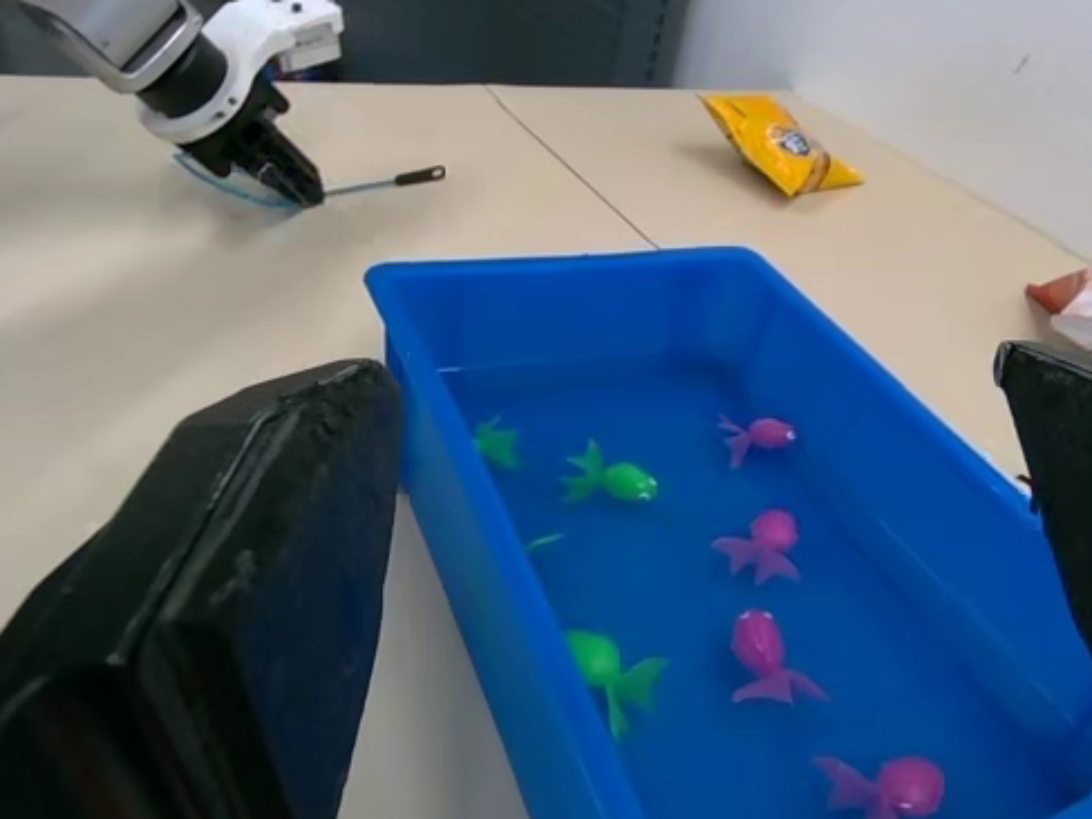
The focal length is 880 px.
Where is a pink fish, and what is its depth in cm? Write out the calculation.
Pixel: (773, 540)
Endpoints: (712, 547), (791, 547)
Apparent size = 791 - 712 = 79 px
Actual size ≈ 3.1 cm
Distance from the camera = focal length × actual size / apparent size = 880 × 3.1 / 79 = 34.5 cm
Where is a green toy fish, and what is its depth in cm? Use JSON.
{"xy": [504, 439], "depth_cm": 36.1}
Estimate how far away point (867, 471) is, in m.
0.35
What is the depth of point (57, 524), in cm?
30.7
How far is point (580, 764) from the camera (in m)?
0.19
